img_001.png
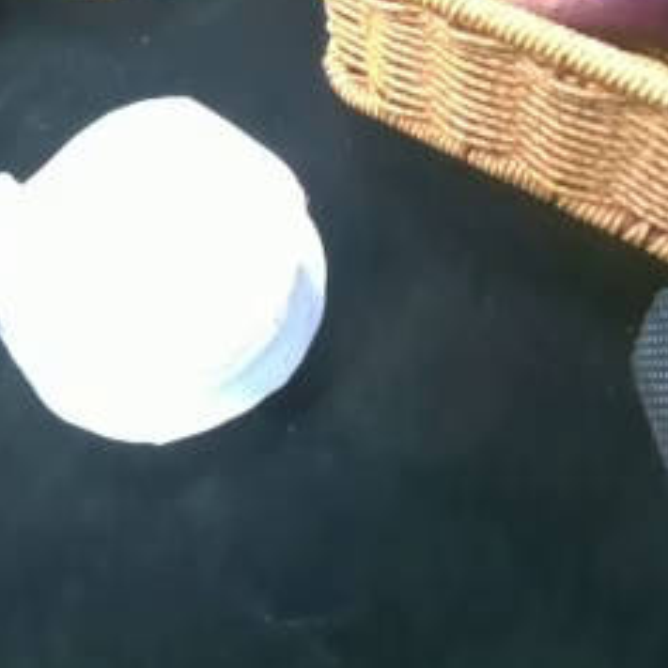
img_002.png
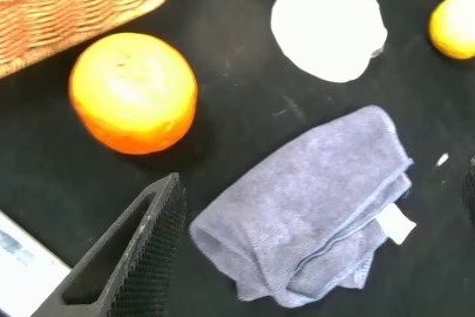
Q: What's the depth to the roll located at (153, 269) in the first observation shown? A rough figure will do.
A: Roughly 269 mm.
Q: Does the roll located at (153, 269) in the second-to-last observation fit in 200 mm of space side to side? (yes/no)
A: Yes.
